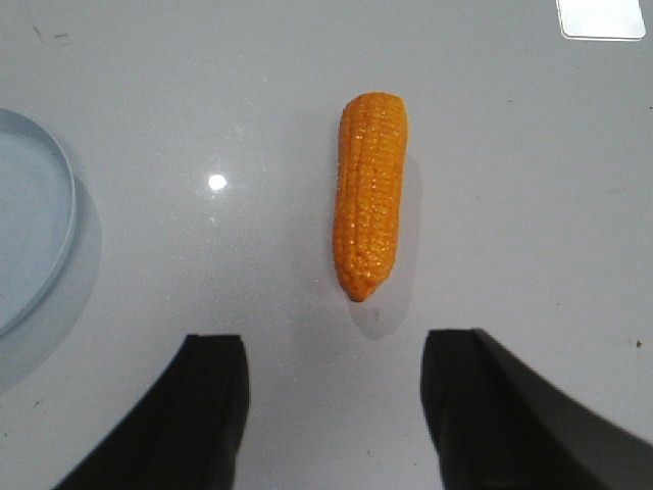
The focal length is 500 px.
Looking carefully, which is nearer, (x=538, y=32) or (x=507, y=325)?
(x=507, y=325)

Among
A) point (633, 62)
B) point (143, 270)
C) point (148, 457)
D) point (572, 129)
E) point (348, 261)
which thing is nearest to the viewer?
point (148, 457)

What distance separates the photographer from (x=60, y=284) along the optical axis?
31.5 centimetres

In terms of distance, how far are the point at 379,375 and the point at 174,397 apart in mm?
215

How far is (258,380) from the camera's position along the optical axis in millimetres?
288

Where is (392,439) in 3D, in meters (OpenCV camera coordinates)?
(0.038, 0.112, 0.274)

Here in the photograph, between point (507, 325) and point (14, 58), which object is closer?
point (507, 325)

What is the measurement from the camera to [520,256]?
1.041ft

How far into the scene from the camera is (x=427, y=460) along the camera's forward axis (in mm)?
269

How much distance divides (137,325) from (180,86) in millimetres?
182

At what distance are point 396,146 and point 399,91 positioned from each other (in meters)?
0.09

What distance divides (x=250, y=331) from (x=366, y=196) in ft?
0.35

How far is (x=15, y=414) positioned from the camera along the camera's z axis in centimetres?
28.3

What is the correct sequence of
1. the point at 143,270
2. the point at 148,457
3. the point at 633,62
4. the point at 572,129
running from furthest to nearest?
1. the point at 633,62
2. the point at 572,129
3. the point at 143,270
4. the point at 148,457

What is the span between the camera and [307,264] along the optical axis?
12.48 inches

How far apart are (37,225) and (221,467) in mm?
303

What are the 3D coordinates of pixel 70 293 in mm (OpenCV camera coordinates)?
(-155, 37, 312)

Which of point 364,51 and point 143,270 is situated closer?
point 143,270

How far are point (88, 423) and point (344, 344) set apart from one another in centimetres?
14.9

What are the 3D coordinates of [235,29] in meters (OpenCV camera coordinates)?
(-0.070, -0.162, 0.402)

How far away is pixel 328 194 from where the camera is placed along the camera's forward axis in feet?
1.11

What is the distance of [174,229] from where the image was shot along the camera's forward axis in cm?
32.9

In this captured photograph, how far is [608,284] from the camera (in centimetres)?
30.9
